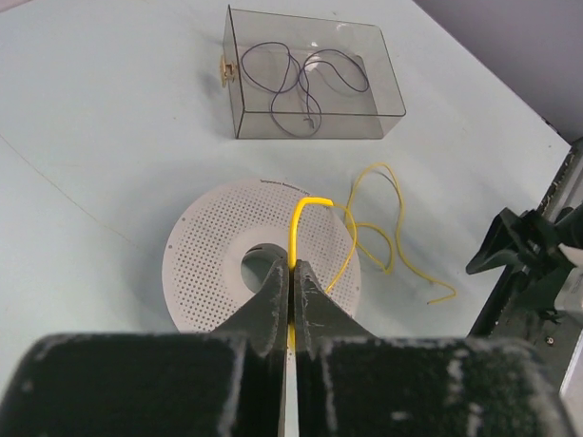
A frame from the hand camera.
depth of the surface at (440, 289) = 49 centimeters
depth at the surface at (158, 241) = 41 centimeters
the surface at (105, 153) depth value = 43 centimeters
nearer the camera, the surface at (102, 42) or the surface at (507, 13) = the surface at (102, 42)
